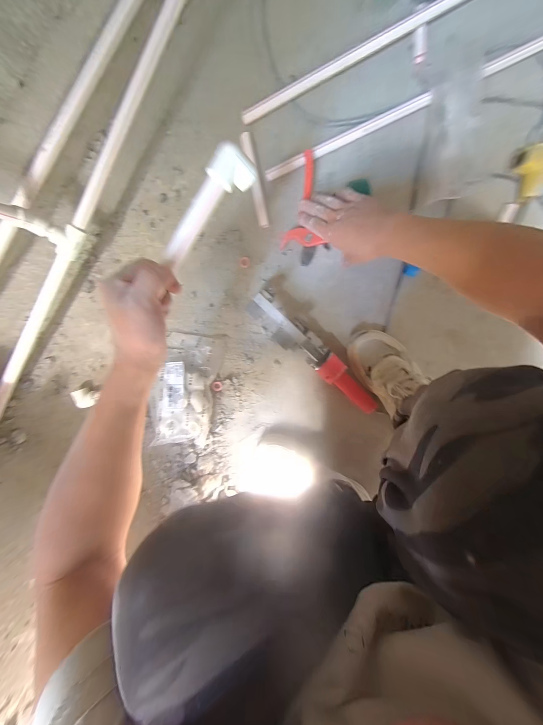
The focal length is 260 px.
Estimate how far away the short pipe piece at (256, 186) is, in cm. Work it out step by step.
Opposite edges: (245, 130), (267, 228)
Actual size ~ 20.0 cm
Size in pixels = sqrt((267 - 245)**2 + (228 - 130)**2) = 100 px
Depth = focal length * actual size / size in pixels = 260 * 20.0 / 100 = 52.0 cm
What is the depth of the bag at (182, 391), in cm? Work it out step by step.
Opposite edges: (184, 349), (177, 444)
Actual size ~ 20.4 cm
Size in pixels = sqrt((184 - 177)**2 + (444 - 349)**2) = 95 px
Depth = focal length * actual size / size in pixels = 260 * 20.4 / 95 = 55.8 cm
